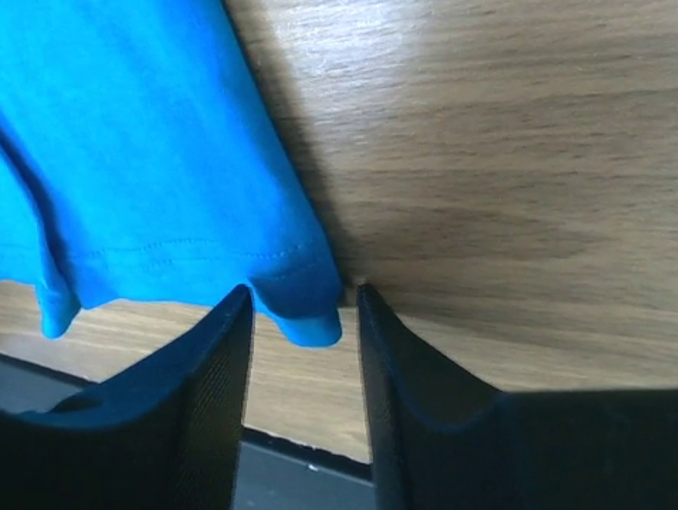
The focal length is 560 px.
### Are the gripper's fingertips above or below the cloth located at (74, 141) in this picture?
The gripper's fingertips appear below the cloth located at (74, 141) in the picture.

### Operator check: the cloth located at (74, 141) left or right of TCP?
Confirmed: left.

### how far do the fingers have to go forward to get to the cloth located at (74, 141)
1.5 inches along the approach axis.

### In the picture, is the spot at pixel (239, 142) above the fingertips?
Yes.

